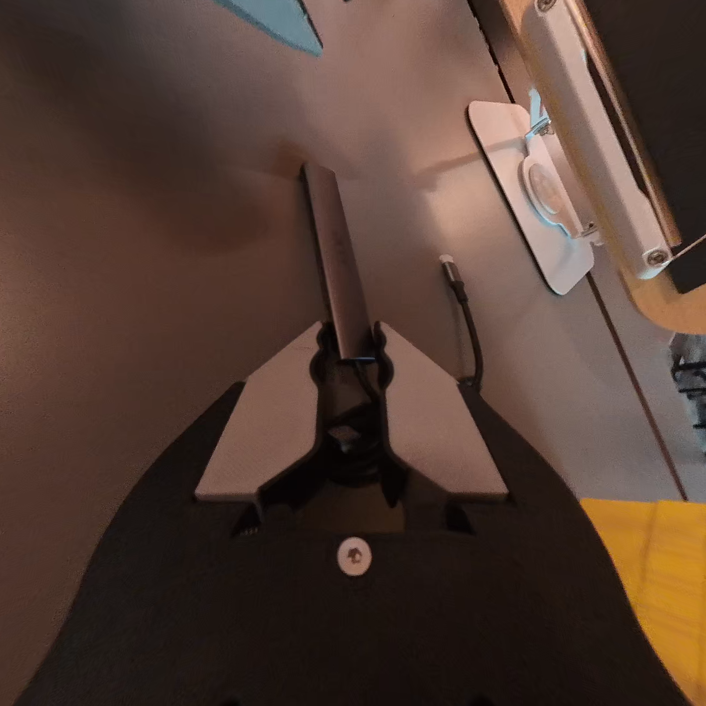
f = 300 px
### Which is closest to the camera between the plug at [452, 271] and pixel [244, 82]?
The closer one is pixel [244, 82].

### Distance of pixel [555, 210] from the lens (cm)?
I'd estimate 34.3 centimetres.

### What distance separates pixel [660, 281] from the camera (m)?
0.229 metres or so.

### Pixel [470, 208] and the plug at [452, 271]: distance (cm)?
It comes to 8.8 centimetres.

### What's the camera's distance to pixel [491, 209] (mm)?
I'd say 289 millimetres.

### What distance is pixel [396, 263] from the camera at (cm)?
About 20.3 centimetres.

